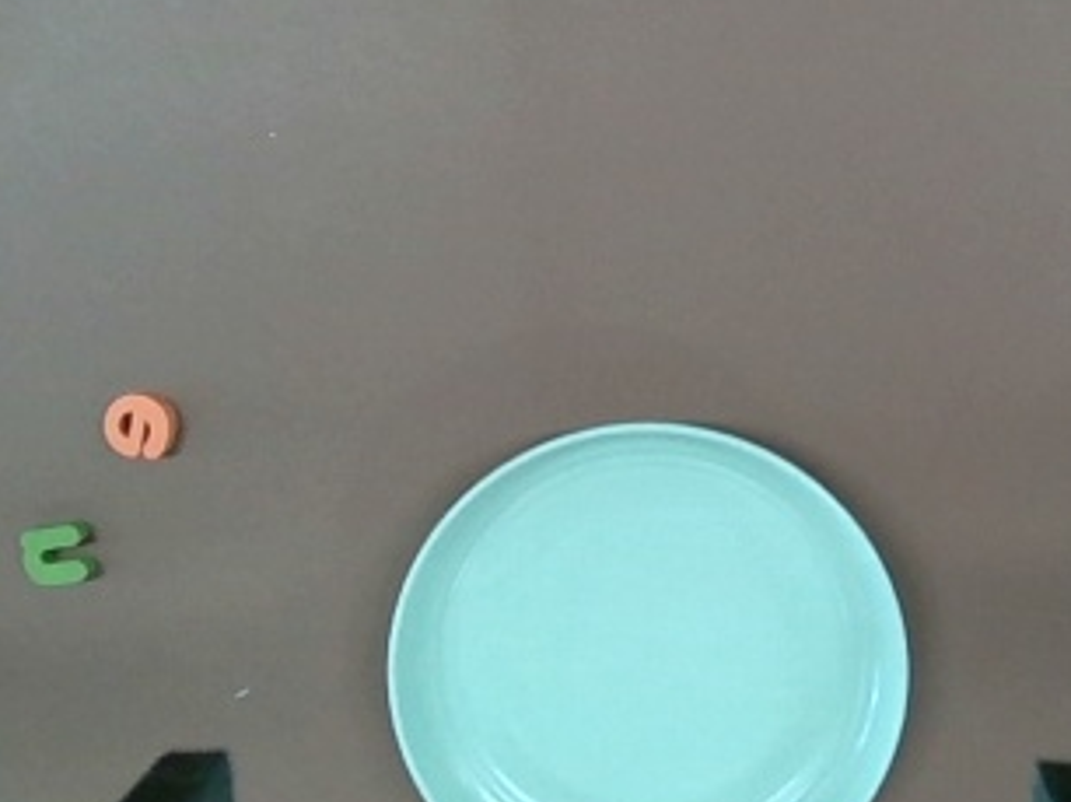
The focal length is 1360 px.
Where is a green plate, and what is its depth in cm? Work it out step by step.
Location: (649, 667)
Endpoints: (390, 672), (911, 672)
Apparent size = 911 - 390 = 521 px
Physical size ≈ 19.9 cm
Distance from the camera = focal length · physical size / apparent size = 1360 · 19.9 / 521 = 51.9 cm
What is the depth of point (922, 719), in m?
0.541
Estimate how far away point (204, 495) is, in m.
0.533
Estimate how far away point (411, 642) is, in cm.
51.6
